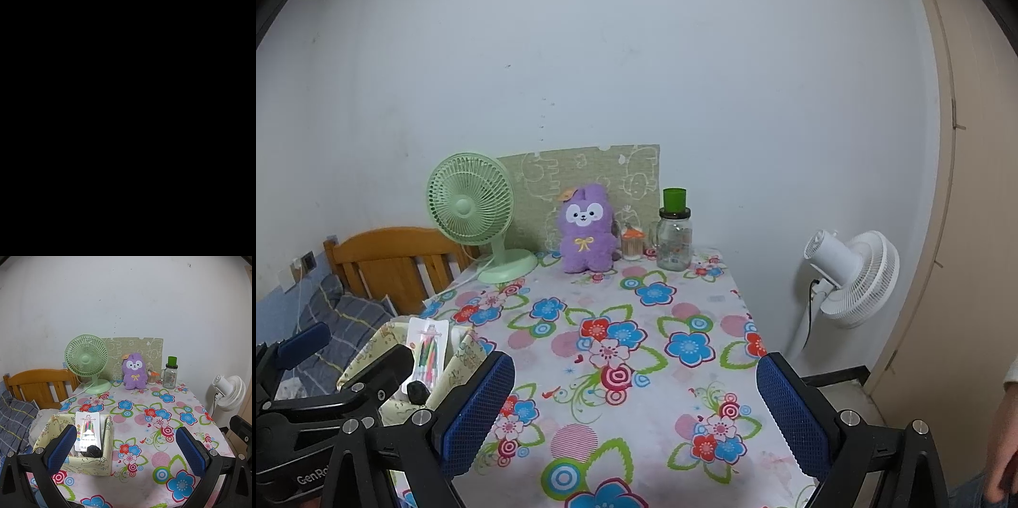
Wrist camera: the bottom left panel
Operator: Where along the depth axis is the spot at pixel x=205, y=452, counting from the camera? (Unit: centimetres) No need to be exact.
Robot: 6 cm.
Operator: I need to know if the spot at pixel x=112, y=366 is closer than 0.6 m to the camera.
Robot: No.
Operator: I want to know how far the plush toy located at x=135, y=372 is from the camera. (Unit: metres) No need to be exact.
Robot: 0.67 m.
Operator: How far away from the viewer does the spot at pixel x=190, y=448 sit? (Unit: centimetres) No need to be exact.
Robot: 7 cm.
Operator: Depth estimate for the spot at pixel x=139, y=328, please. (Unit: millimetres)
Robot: 677 mm.
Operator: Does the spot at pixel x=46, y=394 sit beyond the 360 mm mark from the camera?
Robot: Yes.
